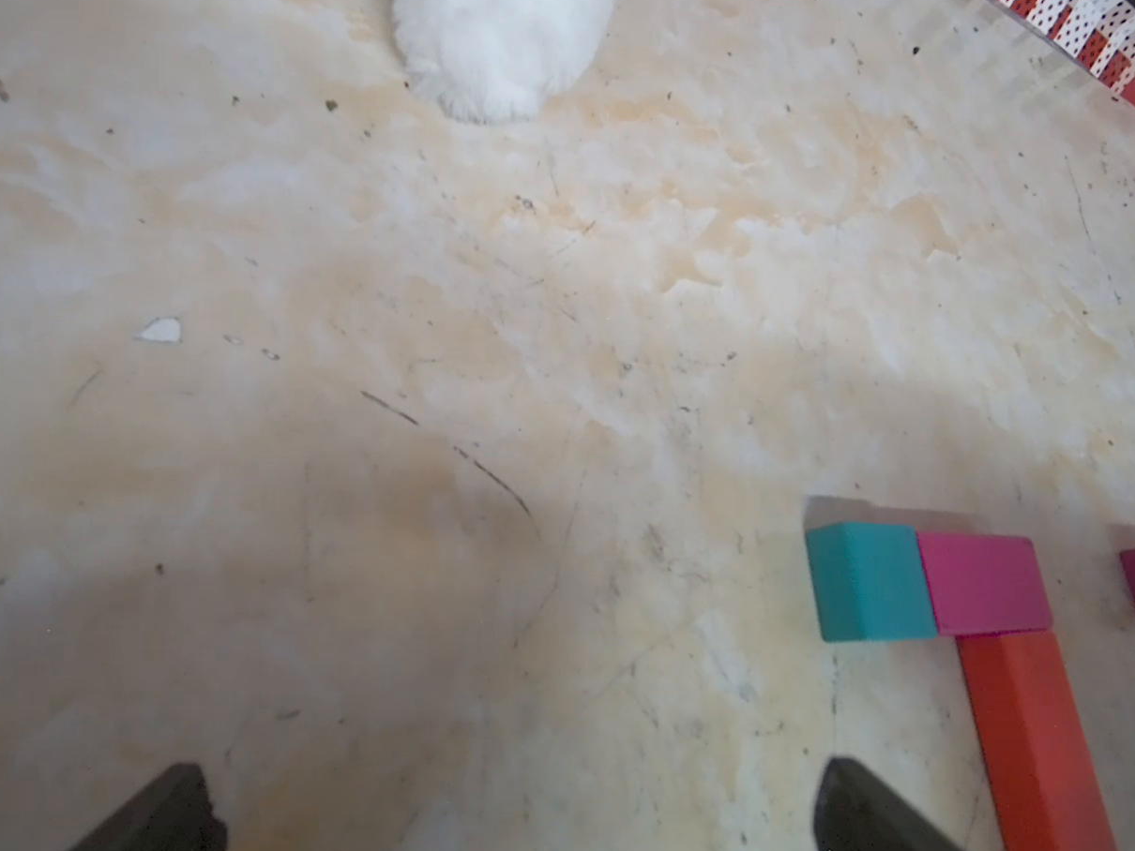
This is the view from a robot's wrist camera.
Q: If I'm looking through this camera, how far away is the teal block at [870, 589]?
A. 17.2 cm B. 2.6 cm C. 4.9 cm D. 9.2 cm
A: A
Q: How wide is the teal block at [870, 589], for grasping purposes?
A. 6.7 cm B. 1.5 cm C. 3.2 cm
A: C
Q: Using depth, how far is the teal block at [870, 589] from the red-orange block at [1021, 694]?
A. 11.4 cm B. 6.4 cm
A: B
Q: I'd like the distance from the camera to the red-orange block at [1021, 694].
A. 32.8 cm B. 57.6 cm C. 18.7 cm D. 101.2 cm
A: C
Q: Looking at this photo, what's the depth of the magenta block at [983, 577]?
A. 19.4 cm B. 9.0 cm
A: A
